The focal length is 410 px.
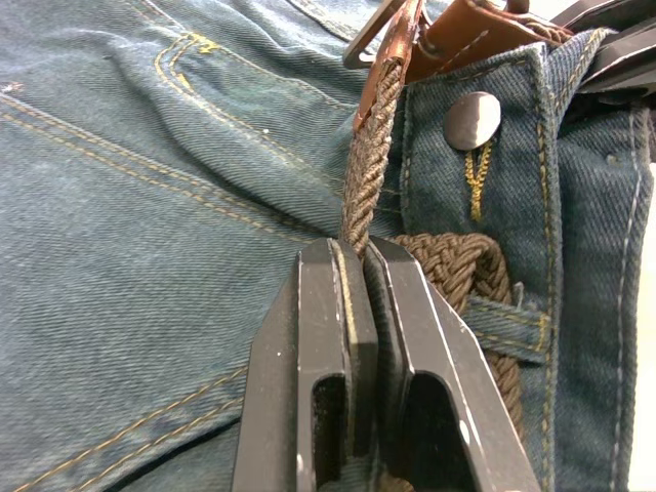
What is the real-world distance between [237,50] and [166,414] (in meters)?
0.17

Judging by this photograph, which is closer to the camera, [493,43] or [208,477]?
[208,477]

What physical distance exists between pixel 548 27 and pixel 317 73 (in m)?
0.10

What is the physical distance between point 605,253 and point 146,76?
0.592 feet

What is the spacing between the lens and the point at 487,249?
0.332ft

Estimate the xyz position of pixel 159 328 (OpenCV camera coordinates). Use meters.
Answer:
(-0.047, 0.024, 0.112)

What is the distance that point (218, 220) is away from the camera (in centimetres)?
13.9

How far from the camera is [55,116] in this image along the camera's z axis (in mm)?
160

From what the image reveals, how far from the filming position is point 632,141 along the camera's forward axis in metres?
0.11

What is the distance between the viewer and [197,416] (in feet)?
0.32

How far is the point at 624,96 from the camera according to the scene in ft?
0.36

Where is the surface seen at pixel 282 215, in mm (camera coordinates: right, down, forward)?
(-15, -10, 143)

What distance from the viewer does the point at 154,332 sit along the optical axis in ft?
0.36

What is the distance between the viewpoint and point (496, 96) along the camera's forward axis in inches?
4.43

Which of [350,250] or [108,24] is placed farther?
[108,24]

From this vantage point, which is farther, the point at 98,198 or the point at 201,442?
the point at 98,198

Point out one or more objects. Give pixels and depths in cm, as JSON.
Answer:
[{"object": "braided belt", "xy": [369, 154], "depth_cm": 9.2}, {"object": "metal waist button", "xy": [473, 120], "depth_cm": 11.5}]
